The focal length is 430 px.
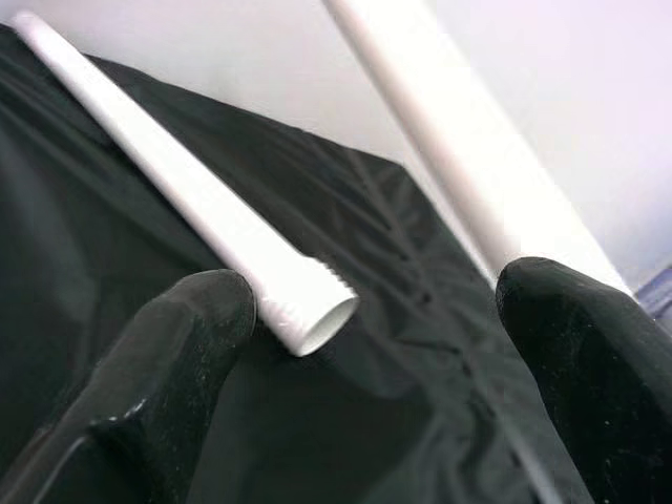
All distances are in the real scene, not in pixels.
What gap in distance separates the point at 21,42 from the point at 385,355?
1.203 ft

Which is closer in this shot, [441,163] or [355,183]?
[441,163]

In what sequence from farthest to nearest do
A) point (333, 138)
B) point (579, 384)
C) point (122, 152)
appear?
point (333, 138) > point (122, 152) > point (579, 384)

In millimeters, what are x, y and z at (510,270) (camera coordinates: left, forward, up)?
(-38, 95, -4)

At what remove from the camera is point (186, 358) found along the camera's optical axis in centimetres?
6.4

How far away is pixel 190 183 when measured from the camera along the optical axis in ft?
0.824

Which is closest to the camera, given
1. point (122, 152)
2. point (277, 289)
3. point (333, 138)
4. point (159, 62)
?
point (277, 289)

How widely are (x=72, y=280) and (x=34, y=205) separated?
0.061 meters

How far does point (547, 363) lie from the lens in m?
0.078

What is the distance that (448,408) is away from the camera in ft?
0.770

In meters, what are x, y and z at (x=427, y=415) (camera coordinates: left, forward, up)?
(-0.046, 0.225, -0.087)

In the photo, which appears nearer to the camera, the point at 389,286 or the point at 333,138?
the point at 389,286

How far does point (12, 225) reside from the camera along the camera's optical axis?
203mm

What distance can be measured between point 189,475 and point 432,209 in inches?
17.96

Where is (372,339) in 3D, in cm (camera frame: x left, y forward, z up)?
(-1.8, 25.5, -5.4)

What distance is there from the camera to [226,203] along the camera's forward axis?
0.243 meters

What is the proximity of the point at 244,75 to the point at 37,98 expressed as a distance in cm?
19.2

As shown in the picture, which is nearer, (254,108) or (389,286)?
(389,286)

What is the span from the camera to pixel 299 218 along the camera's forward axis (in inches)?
13.08

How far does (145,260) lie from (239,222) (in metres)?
0.053

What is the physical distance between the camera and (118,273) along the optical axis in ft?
0.677

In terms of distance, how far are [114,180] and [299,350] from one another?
161 mm

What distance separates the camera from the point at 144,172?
0.267 m
